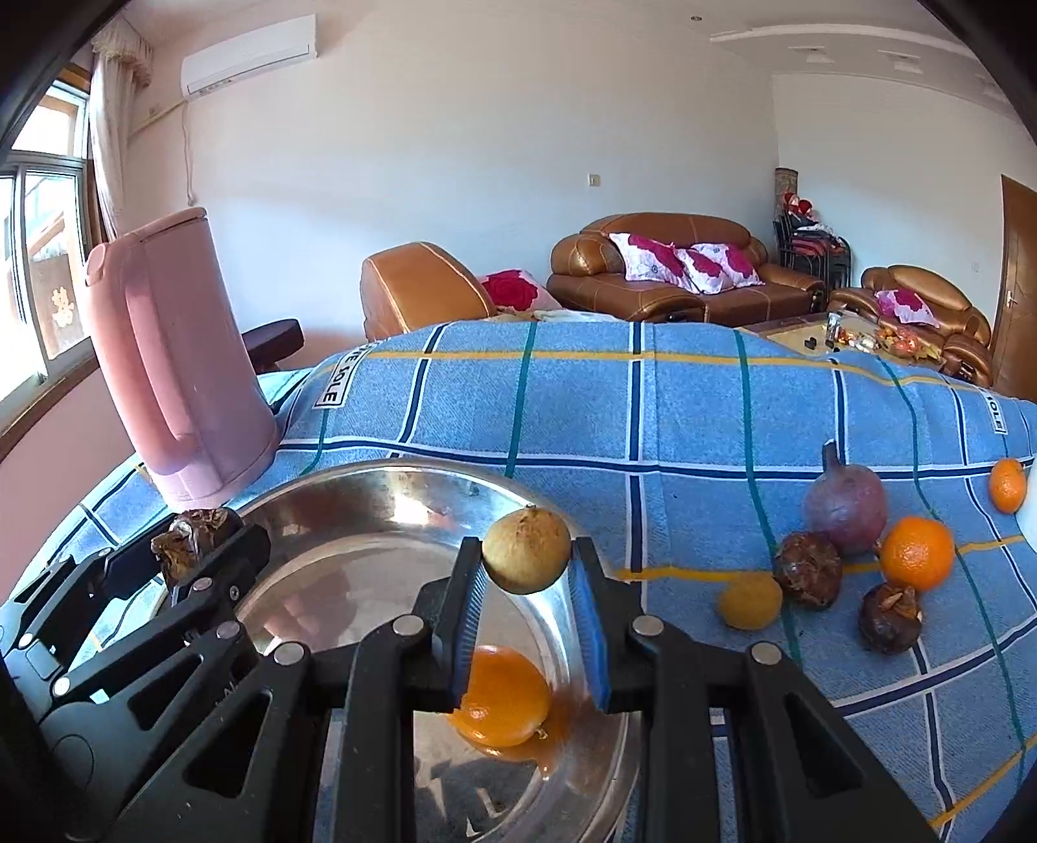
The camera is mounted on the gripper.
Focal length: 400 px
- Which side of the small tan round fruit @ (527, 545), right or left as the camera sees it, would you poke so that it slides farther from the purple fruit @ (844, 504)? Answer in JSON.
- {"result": "right"}
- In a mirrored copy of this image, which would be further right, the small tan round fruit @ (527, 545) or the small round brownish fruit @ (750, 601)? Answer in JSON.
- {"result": "the small tan round fruit"}
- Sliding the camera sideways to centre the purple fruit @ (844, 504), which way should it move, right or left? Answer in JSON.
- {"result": "right"}
